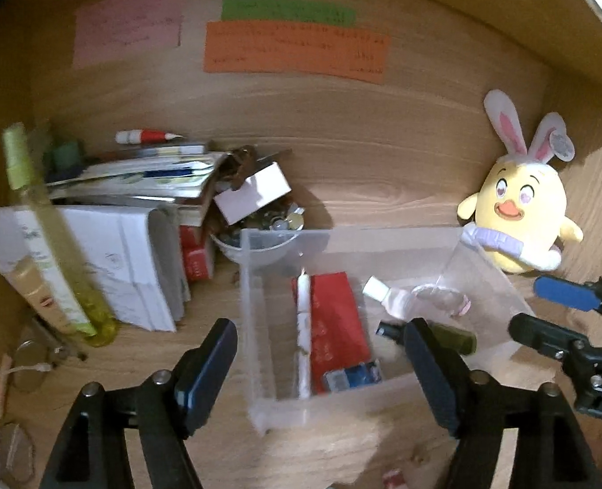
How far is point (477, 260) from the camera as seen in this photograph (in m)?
0.262

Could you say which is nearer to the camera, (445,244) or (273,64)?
(273,64)

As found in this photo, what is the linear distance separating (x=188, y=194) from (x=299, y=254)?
0.408ft

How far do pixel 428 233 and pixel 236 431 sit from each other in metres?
0.273

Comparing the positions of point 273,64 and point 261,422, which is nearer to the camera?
point 261,422

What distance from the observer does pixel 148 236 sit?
0.564 feet

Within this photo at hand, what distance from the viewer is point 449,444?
6.21 inches

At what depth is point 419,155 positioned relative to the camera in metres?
0.345

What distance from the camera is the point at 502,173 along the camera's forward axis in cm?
30.7

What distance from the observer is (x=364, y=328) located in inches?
10.22

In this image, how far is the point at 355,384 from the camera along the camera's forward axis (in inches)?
7.74

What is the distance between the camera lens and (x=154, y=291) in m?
0.200

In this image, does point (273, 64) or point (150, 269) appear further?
point (273, 64)

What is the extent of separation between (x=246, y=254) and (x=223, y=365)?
133 mm

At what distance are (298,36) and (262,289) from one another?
279 mm

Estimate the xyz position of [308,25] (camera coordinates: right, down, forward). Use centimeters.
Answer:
(0.3, -23.9, 22.5)

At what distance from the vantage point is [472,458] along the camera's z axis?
0.121 feet

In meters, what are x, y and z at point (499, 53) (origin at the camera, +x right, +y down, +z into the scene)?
(0.281, -0.286, 0.241)

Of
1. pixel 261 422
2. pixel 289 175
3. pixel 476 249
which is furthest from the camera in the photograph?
pixel 289 175

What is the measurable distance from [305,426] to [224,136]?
1.005 ft

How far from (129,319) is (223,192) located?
0.162m

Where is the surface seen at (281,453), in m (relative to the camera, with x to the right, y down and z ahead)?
(-0.018, 0.157, 0.160)

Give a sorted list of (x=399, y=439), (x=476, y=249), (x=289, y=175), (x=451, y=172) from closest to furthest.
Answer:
(x=399, y=439)
(x=476, y=249)
(x=289, y=175)
(x=451, y=172)
